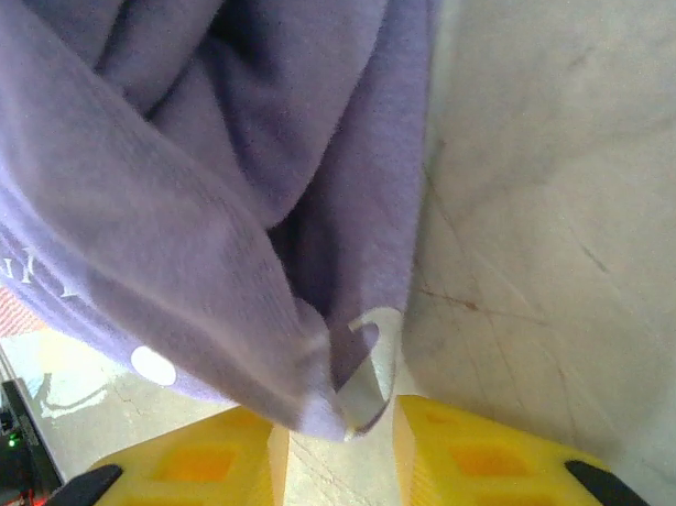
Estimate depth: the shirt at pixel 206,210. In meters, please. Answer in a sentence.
Seen from the camera, the shirt at pixel 206,210 lies at a depth of 0.068 metres.
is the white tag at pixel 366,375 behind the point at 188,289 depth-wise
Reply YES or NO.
YES
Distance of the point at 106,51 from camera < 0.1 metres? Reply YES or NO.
YES
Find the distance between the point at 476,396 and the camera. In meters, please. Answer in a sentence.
Measured from the camera, the point at 476,396 is 0.085 metres away.
